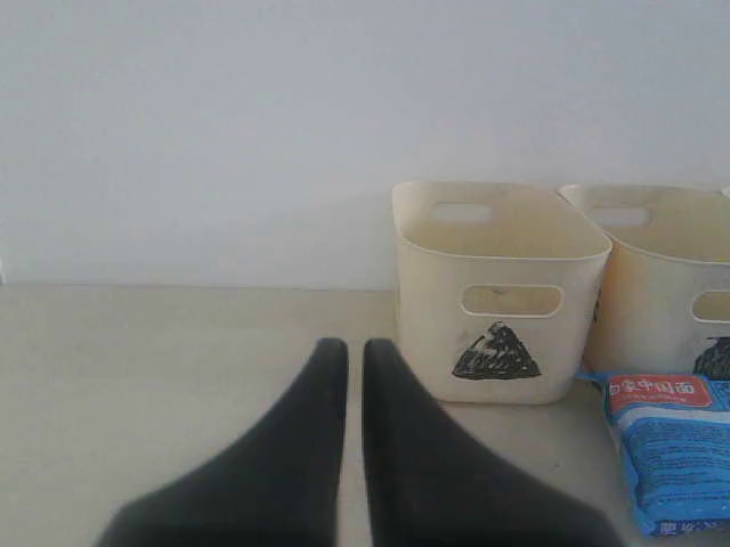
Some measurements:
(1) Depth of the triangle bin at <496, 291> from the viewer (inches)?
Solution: about 17.3 in
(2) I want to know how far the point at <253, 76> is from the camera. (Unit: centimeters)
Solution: about 56.6 cm
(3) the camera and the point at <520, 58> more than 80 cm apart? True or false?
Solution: false
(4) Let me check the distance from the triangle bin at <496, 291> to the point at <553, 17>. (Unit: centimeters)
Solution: about 28.0 cm
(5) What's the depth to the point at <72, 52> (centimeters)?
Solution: about 56.1 cm
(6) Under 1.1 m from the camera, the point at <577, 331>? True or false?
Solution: true
